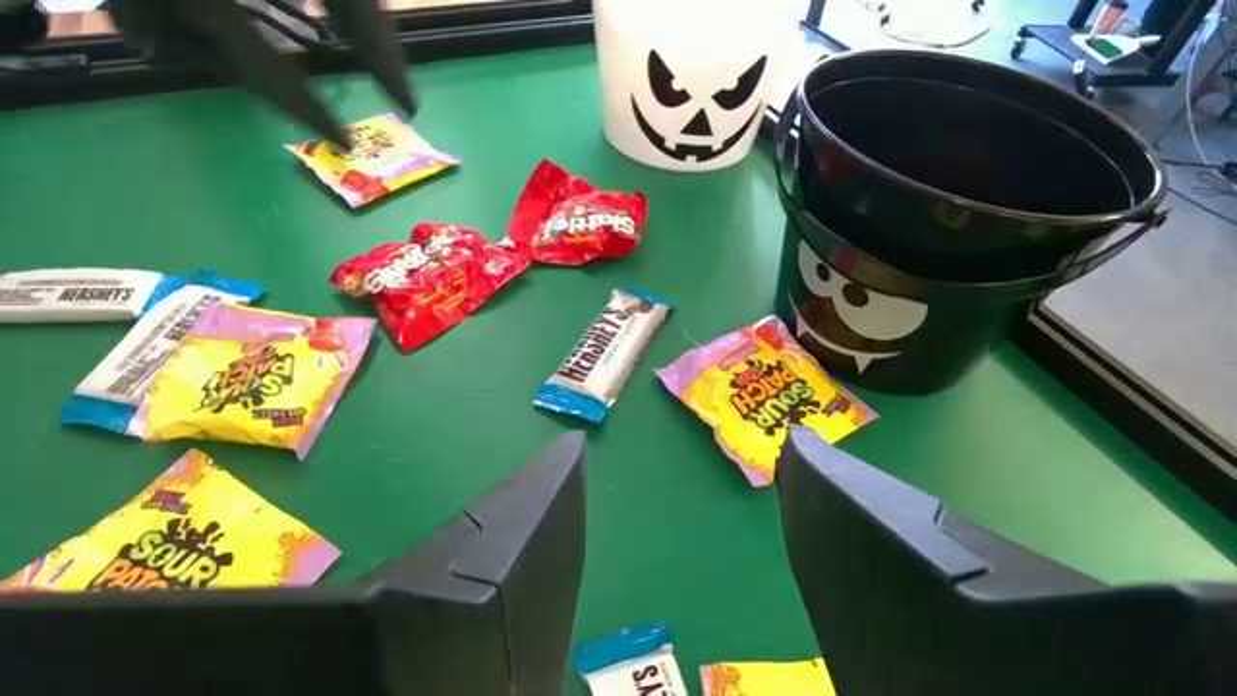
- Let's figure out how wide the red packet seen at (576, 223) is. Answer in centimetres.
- roughly 7.8 cm
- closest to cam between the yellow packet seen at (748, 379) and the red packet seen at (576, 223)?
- The yellow packet is in front.
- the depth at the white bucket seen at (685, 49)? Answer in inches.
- About 14.5 in.
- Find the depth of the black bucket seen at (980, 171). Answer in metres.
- That's 0.328 m.
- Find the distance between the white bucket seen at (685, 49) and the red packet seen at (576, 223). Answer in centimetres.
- approx 12.1 cm
